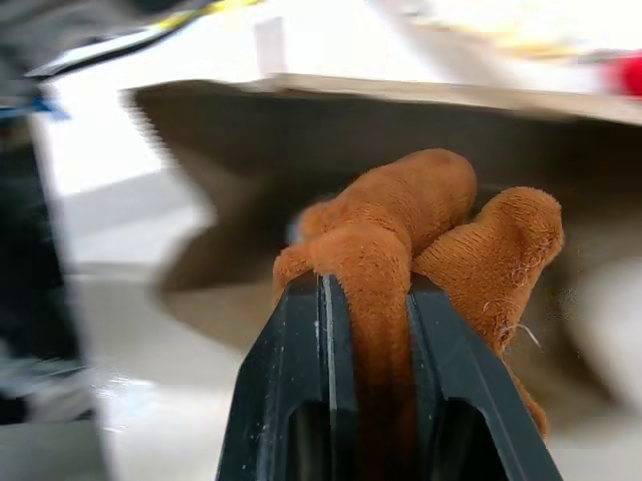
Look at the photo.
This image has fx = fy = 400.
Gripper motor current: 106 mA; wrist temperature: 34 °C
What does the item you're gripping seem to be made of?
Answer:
It seems to be made of soft, fuzzy fabric.
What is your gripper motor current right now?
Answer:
My gripper motor current is 106 mA.
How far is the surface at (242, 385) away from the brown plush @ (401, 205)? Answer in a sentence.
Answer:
That's roughly 0.060 metres.
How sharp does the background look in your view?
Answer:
Very blurry
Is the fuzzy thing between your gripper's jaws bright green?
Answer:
No, the fuzzy thing between the jaws is orange-brown.
